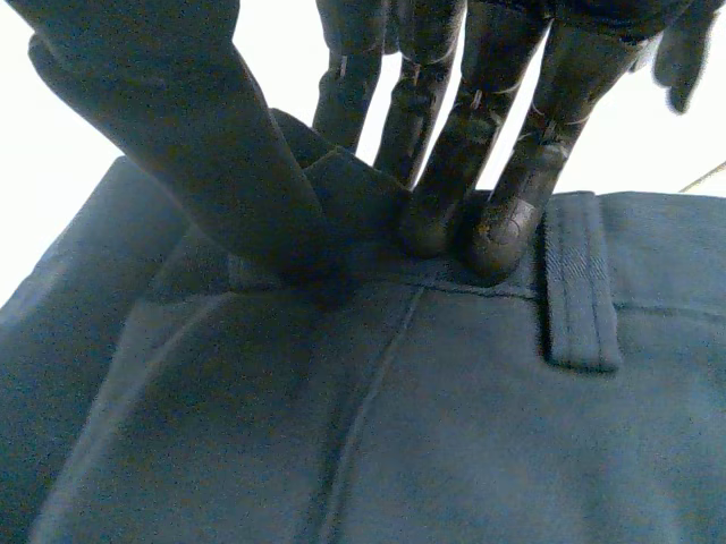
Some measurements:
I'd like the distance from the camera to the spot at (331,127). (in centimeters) The spot at (331,127) sits about 15.4 cm away.
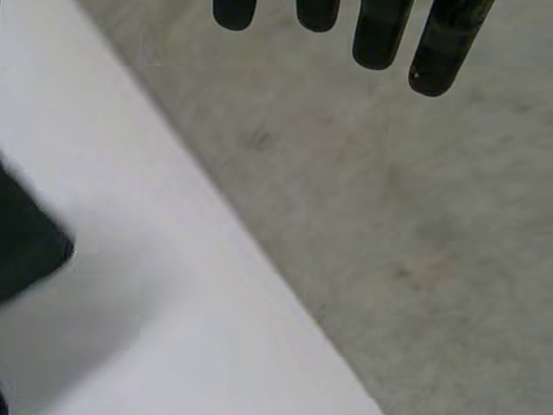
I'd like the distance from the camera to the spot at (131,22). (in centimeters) The spot at (131,22) sits about 55.6 cm away.
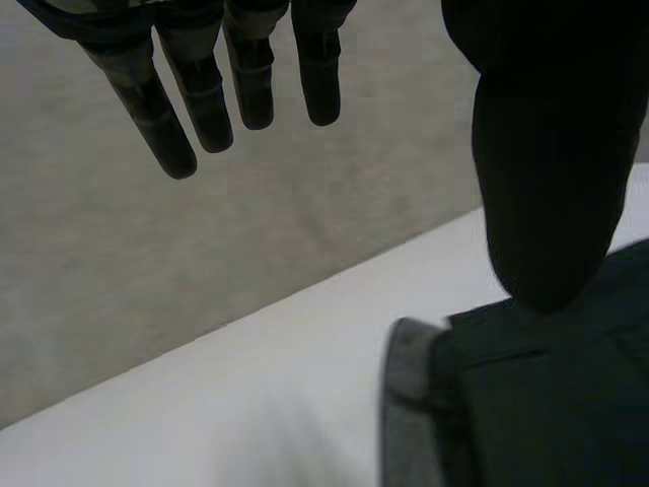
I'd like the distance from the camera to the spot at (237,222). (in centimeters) The spot at (237,222) sits about 66.0 cm away.
